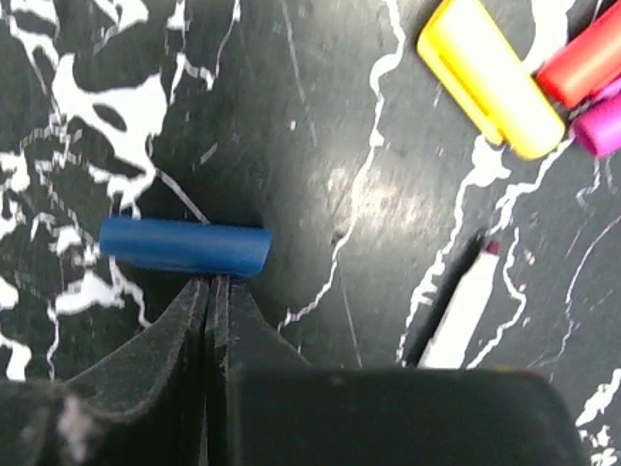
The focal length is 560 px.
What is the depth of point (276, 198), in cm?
14.2
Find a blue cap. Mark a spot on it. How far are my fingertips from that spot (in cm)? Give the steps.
Where the fingertips would meet: pixel (210, 288), depth ≈ 14.9 cm
Blue cap: pixel (184, 245), depth ≈ 13.4 cm
Ahead = object depth - fingertip depth = 13.4 - 14.9 = -1.5 cm
Right of the fingertips ≈ -0.6 cm
Down from the fingertips ≈ -1.2 cm
Total distance = sqrt(ahead^2 + right^2 + down^2) = sqrt((-1.5)^2 + (-0.6)^2 + (-1.2)^2) = 2.0 cm
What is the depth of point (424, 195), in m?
0.141
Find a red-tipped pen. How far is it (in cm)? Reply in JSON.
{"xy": [459, 313], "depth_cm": 14.6}
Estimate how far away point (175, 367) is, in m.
0.084
